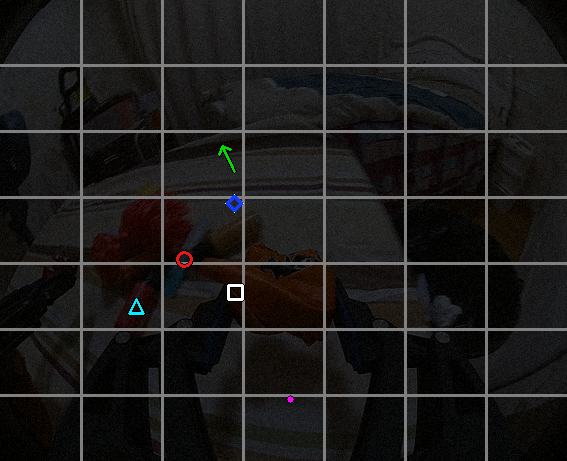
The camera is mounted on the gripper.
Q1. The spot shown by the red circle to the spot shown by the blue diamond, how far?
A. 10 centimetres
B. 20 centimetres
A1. A

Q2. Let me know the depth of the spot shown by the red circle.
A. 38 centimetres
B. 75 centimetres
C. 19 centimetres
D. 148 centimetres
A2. C

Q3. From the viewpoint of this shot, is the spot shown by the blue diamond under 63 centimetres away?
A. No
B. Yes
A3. B

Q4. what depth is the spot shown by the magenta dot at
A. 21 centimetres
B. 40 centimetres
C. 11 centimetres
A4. C

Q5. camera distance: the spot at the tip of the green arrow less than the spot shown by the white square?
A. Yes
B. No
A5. B

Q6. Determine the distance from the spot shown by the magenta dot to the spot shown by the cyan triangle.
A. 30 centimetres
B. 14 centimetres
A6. B

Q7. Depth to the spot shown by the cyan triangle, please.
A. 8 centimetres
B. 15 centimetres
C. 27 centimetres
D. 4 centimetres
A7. B

